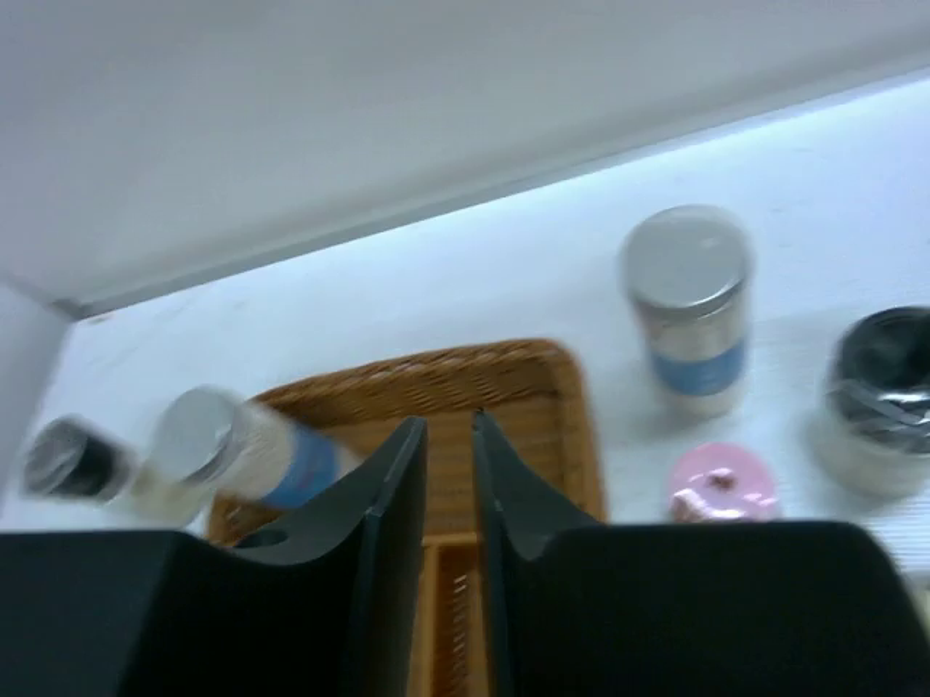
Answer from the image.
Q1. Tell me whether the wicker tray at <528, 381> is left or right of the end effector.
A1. Right

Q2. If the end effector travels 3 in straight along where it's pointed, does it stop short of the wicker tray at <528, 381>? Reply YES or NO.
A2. YES

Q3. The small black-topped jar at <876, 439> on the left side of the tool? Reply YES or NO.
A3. NO

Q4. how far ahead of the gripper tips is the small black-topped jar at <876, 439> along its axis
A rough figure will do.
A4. 0.05 m

